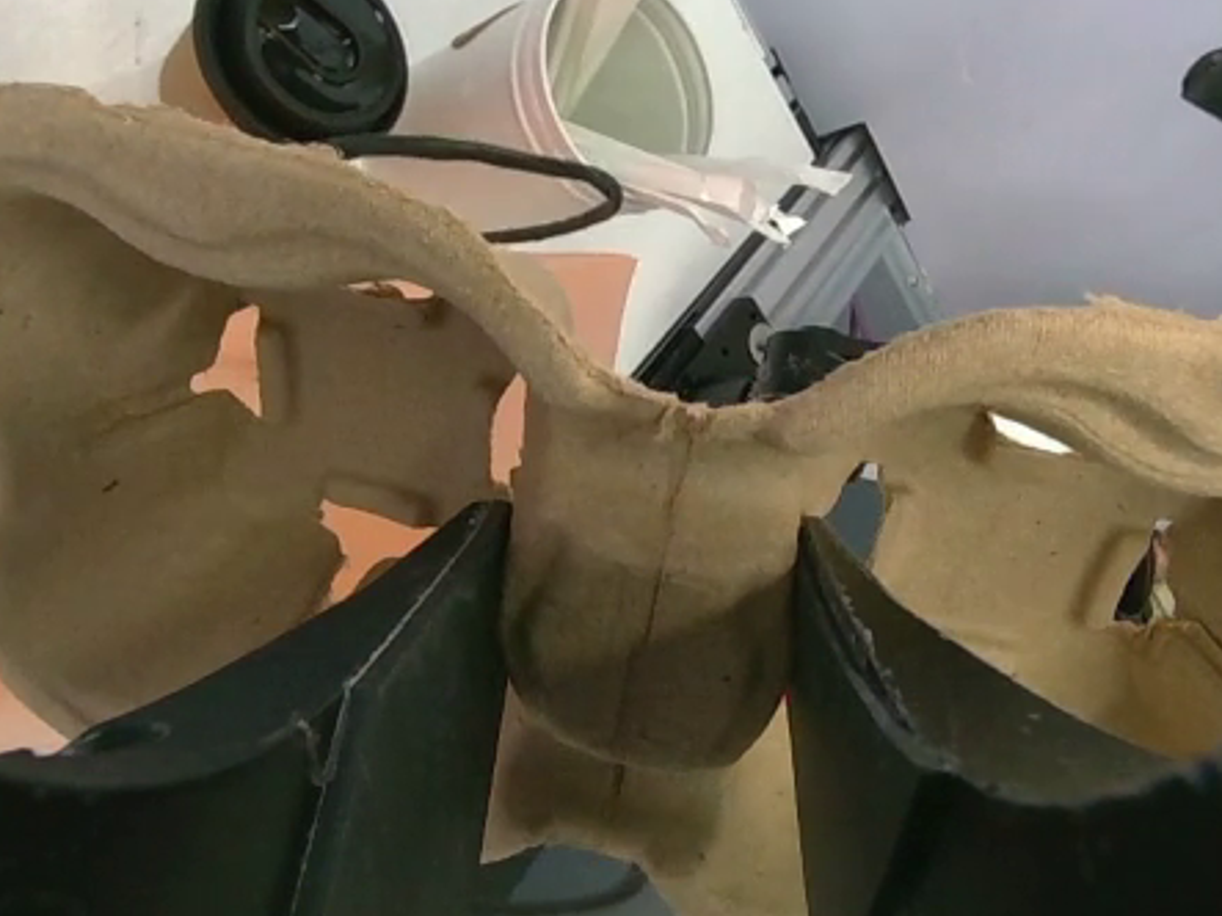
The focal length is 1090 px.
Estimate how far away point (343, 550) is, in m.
0.160
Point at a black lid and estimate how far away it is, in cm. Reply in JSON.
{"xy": [296, 40], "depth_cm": 42.2}
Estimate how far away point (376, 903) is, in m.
0.078
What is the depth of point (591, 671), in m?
0.131
